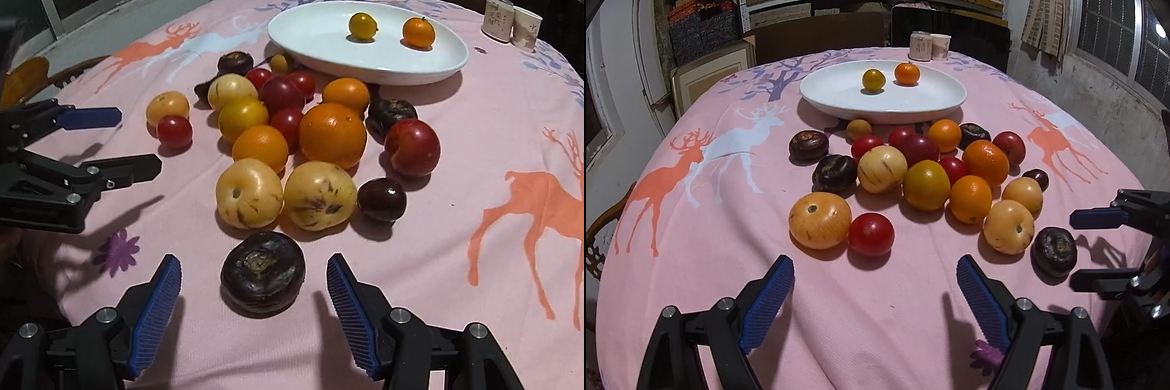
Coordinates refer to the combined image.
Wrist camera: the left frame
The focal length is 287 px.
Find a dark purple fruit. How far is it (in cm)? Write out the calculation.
Pixel: (262, 279)
Edges: (236, 303), (296, 242)
Span in the image = √((296 - 236)² + (303 - 242)²) = 86 px
Physical span ≈ 4.2 cm
Depth = focal length × physical span / span in the image = 287 × 4.2 / 86 = 14.0 cm
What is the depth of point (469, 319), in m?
0.11
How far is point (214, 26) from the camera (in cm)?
42.4
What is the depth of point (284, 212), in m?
0.17
